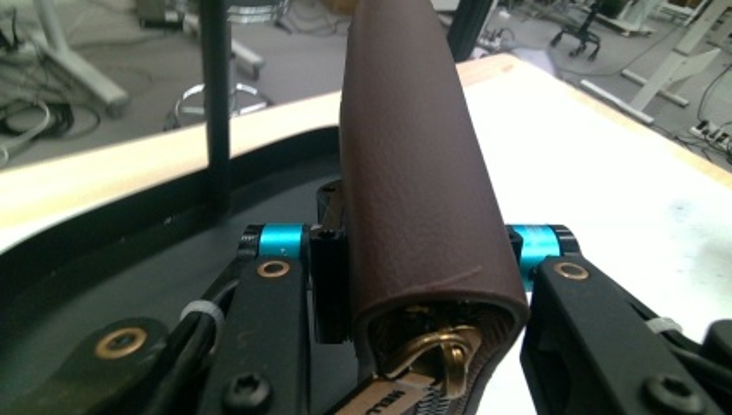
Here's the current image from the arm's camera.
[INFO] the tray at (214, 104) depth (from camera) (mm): 177
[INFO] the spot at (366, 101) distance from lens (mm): 103
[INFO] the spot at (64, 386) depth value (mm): 52
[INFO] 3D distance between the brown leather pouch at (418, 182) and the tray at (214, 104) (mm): 134
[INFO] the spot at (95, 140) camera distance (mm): 1036
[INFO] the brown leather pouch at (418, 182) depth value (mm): 82
